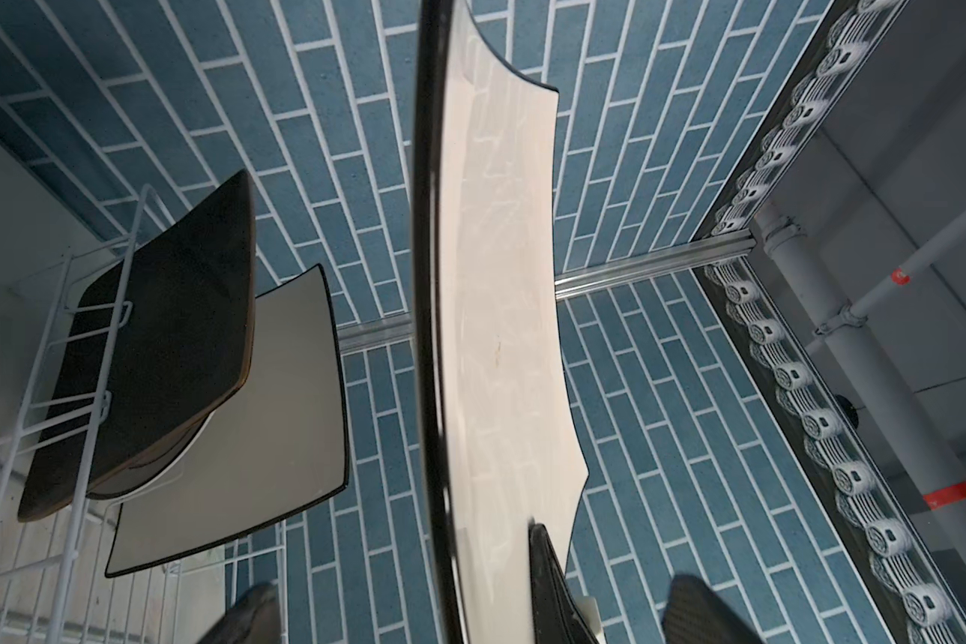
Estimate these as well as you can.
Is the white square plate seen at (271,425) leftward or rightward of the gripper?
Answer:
left
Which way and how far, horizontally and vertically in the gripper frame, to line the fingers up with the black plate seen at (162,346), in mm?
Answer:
203 mm to the left, 85 mm down
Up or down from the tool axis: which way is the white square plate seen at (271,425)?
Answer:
down
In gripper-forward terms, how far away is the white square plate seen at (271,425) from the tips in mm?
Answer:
approximately 283 mm
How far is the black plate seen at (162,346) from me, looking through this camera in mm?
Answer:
approximately 338 mm
